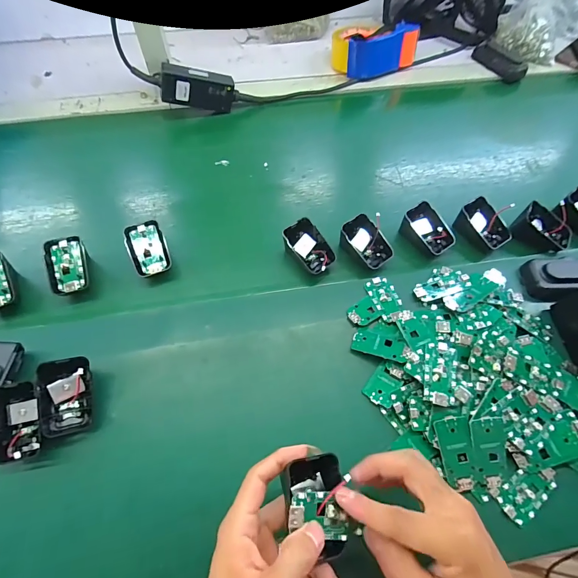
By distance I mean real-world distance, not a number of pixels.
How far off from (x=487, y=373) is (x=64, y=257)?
1.625 ft

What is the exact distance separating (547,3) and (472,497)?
86.7 cm

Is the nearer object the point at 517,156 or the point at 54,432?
the point at 54,432

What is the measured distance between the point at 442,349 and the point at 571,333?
0.546 feet

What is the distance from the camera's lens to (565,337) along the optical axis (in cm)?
40.2

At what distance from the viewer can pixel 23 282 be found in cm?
43.8

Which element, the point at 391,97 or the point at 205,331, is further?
the point at 391,97

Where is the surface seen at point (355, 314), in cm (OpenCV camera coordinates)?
(7.7, 3.0, 39.8)

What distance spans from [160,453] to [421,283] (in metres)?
0.347

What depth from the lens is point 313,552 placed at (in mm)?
227

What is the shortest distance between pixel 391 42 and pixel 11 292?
2.374ft

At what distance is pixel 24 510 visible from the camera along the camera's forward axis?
31.5cm

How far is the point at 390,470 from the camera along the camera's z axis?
26.0 cm

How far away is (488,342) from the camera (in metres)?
0.362

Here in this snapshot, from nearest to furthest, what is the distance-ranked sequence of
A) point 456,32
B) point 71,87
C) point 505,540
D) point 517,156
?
point 505,540, point 517,156, point 71,87, point 456,32

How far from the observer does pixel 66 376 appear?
0.333 m

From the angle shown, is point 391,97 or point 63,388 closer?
point 63,388

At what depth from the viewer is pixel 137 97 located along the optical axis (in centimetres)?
62.0

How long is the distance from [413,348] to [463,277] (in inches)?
4.68

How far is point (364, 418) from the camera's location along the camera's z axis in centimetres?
35.5

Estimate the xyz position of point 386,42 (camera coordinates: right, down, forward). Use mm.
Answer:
(178, -450, 629)

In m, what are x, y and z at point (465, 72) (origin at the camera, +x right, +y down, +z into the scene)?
(0.358, -0.439, 0.698)

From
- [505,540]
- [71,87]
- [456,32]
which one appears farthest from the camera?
[456,32]
